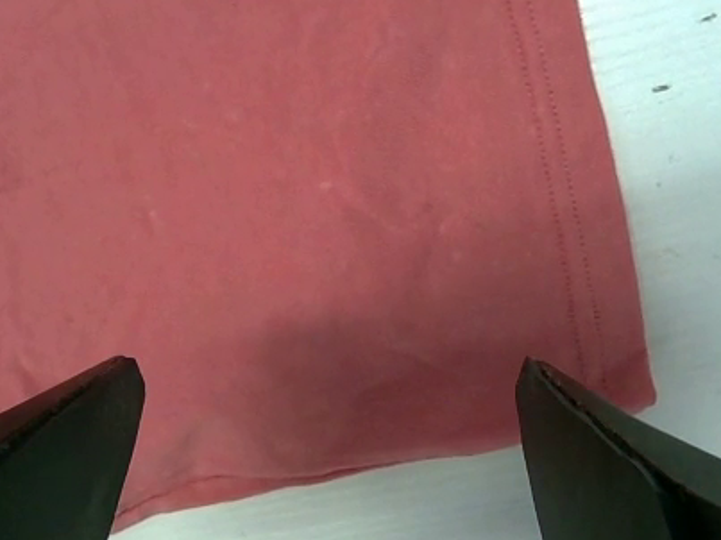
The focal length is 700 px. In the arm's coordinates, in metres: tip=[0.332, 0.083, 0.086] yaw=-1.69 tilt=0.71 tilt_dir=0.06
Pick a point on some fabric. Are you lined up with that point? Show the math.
Fabric: pixel (247, 127)
Spot straight below the gripper: (375, 309)
Gap right in the picture ≈ -0.040 m
Gap up in the picture ≈ 0.057 m
Picture right, in the arm's axes = (cos(yaw), sin(yaw)) = (cos(-1.69), sin(-1.69)) = (-0.119, -0.993)
Picture up, in the arm's axes = (-sin(yaw), cos(yaw)) = (0.993, -0.119)
Move = gap right * picture right + gap up * picture up = -0.040 * (-0.119, -0.993) + 0.057 * (0.993, -0.119) = (0.061, 0.033) m
Target = tip + move = (0.332, 0.083) + (0.061, 0.033) = (0.393, 0.116) m
Length of the move = sqrt(0.061^2 + 0.033^2) = 0.069 m
Lined up (within 0.02 m)? 0.069 >= 0.02, so no
